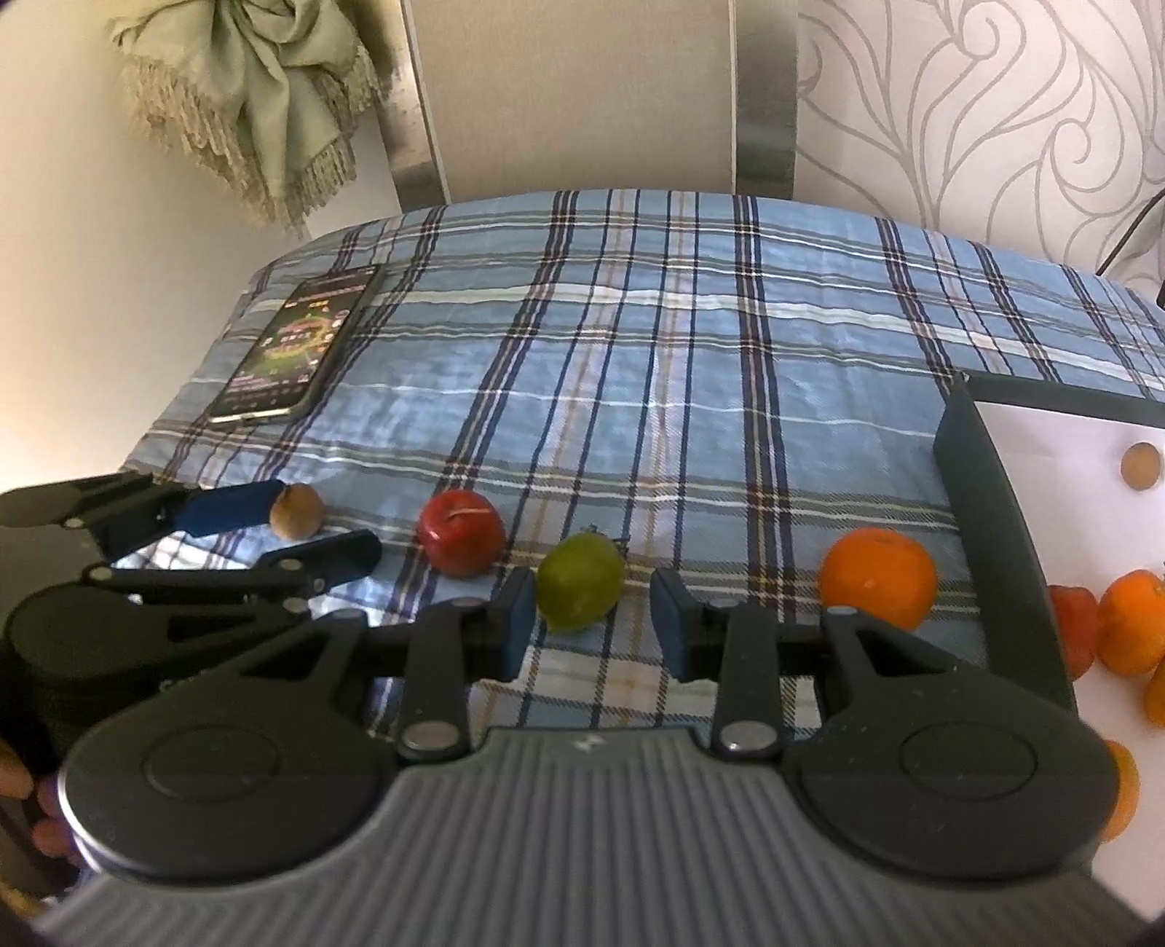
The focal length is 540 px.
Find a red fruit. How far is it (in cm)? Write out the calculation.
Location: (459, 527)
Endpoints: (440, 492), (482, 572)
Apparent size = √((482 − 440)² + (572 − 492)²) = 90 px
Real size ≈ 3.1 cm
Distance = focal length × real size / apparent size = 540 × 3.1 / 90 = 18.6 cm
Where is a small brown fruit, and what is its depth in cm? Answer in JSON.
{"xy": [297, 514], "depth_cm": 19.7}
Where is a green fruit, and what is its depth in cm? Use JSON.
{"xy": [580, 573], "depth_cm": 14.3}
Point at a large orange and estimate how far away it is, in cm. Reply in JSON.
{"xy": [879, 573], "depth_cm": 14.0}
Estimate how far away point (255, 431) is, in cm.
26.0
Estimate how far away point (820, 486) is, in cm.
20.2
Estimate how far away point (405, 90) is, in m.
0.410
